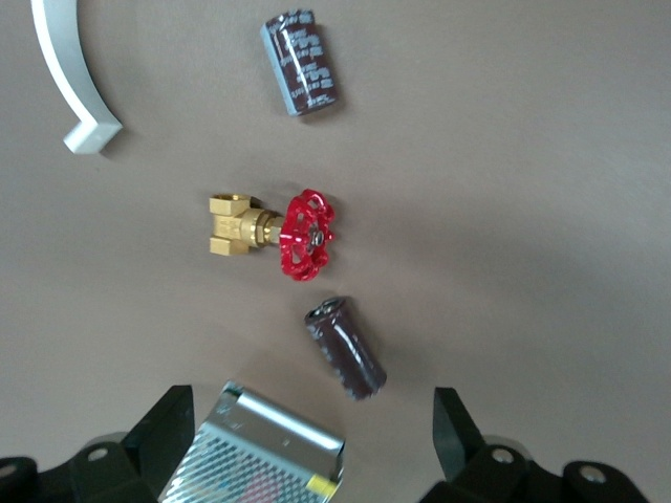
- Estimate depth: the dark capacitor @ (346,348). (in cm) Reply in plain English.
- The camera is separated from the dark capacitor @ (346,348) by 25.2 cm.
- Could you estimate how far the surface at (134,34) is from the camera (cm)? Reply in plain English.
- The distance between the camera and the surface at (134,34) comes out to 23.6 cm.
- distance from camera to the surface at (55,150) (cm)? Reply in plain English.
- The distance from the camera to the surface at (55,150) is 26.1 cm.
- the depth at the surface at (415,453) (cm)? Reply in plain English.
- The estimated depth of the surface at (415,453) from the camera is 29.8 cm.
